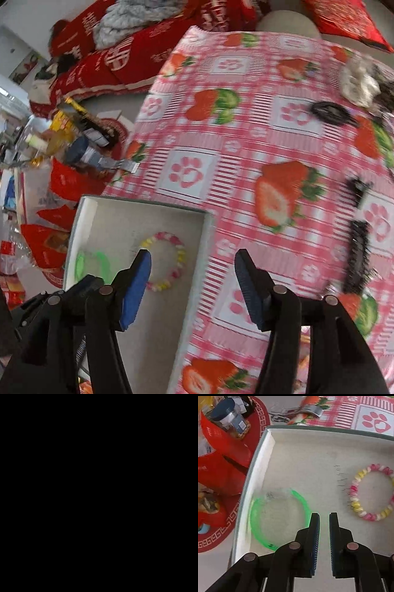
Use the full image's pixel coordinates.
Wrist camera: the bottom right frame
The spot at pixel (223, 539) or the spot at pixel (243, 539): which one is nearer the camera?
spot at pixel (243, 539)
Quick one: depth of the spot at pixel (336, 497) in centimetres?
16.8
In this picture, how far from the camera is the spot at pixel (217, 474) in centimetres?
31.2
